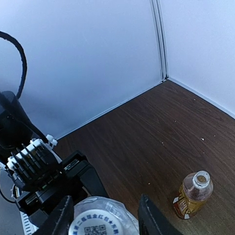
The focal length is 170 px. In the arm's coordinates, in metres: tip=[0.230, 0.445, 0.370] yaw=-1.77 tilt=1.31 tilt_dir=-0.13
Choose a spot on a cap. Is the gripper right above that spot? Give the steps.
Cap: at (99, 222)
Where the gripper would land: (115, 215)
Error right in the image ≈ -0.011 m
Error up in the image ≈ -0.005 m
Image right, in the arm's axes = (cos(yaw), sin(yaw)) = (cos(-1.77), sin(-1.77)) = (-0.198, -0.980)
Image up, in the arm's axes = (-sin(yaw), cos(yaw)) = (0.980, -0.198)
Move = error right × image right + error up × image up = -0.011 × (-0.198, -0.980) + (-0.005) × (0.980, -0.198) = (-0.003, 0.012) m
Goal = tip + move = (0.230, 0.445) + (-0.003, 0.012) = (0.227, 0.457) m
Length of the move = √((-0.003)² + 0.012²) = 0.012 m
Lined up (within 0.02 m)? 0.012 < 0.02, so yes
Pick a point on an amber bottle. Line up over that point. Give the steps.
Amber bottle: at (194, 195)
Where the gripper would land: (115, 215)
Error right in the image ≈ 0.111 m
Error up in the image ≈ 0.064 m
Image right, in the arm's axes = (cos(yaw), sin(yaw)) = (cos(-1.77), sin(-1.77)) = (-0.198, -0.980)
Image up, in the arm's axes = (-sin(yaw), cos(yaw)) = (0.980, -0.198)
Move = error right × image right + error up × image up = 0.111 × (-0.198, -0.980) + 0.064 × (0.980, -0.198) = (0.041, -0.121) m
Goal = tip + move = (0.230, 0.445) + (0.041, -0.121) = (0.271, 0.324) m
Length of the move = √(0.041² + (-0.121)²) = 0.128 m
Lined up already (within 0.02 m)? 0.128 ≥ 0.02, so no
